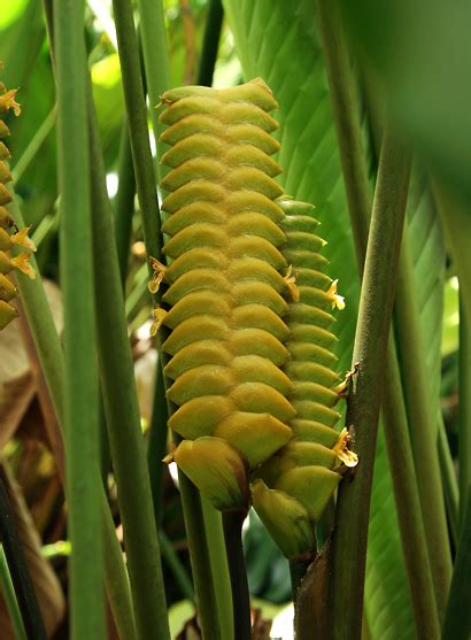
How far is it from the small yellow flower @ (345,450) over to the green stem @ (422,424)? I need it in centimetres. No need to be exact. 21 centimetres
Distance of the thick green stem @ (408,502) from the lens? I need it in centimetres. No need to be exact. 77 centimetres
Pick the farther one: the small yellow flower @ (345,450) or the green stem @ (422,424). the green stem
